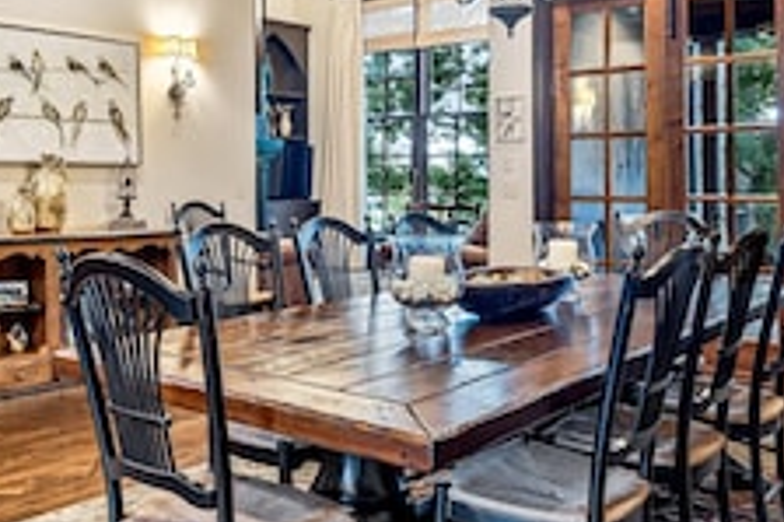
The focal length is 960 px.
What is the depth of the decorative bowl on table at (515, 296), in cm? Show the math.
Endpoints: (459, 289), (572, 287)
Real span: about 33.7 cm
Span in the image = sqrt((572 - 459)^2 + (289 - 287)^2) = 113 px
Depth = focal length * real span / span in the image = 960 * 33.7 / 113 = 286.3 cm
